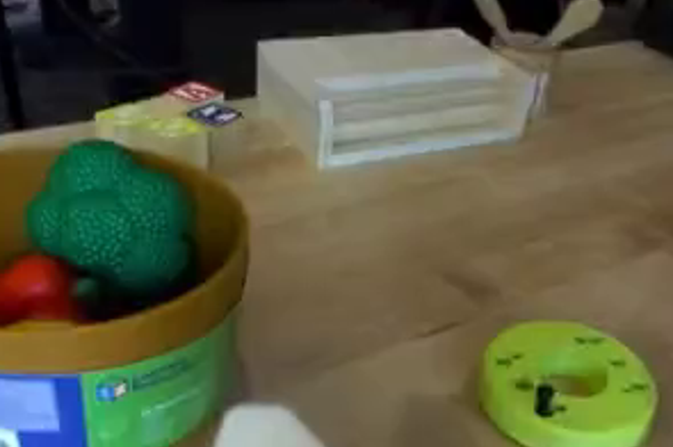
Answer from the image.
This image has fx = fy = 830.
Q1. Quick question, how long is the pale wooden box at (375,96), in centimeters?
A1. I'd guess 21.9 centimeters.

